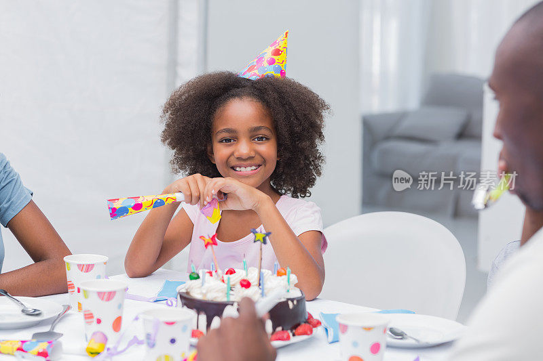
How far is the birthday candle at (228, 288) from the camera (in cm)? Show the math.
Opposite edges: (228, 276), (228, 301)
Physical span ≈ 4.2 cm
Span in pixels = 301 − 276 = 25 px
Focal length ≈ 1310 px
Distance from the camera = focal length × physical span ÷ span in pixels = 1310 × 4.2 ÷ 25 = 220.1 cm
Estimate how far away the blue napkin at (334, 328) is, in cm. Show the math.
Opposite edges: (319, 316), (414, 313)
Physical span ≈ 16.6 cm
Span in pixels = √((414 − 319)² + (316 − 313)²) = 95 px
Distance from the camera = focal length × physical span ÷ span in pixels = 1310 × 16.6 ÷ 95 = 228.9 cm
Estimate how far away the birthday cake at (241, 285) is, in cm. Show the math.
Opposite edges: (178, 300), (313, 319)
Physical span ≈ 23.1 cm
Span in pixels = √((313 − 178)² + (319 − 300)²) = 136 px
Distance from the camera = focal length × physical span ÷ span in pixels = 1310 × 23.1 ÷ 136 = 222.5 cm
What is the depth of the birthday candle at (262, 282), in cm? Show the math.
Opposite edges: (261, 271), (262, 297)
Physical span ≈ 4.5 cm
Span in pixels = √((262 − 261)² + (297 − 271)²) = 26 px
Distance from the camera = focal length × physical span ÷ span in pixels = 1310 × 4.5 ÷ 26 = 226.7 cm
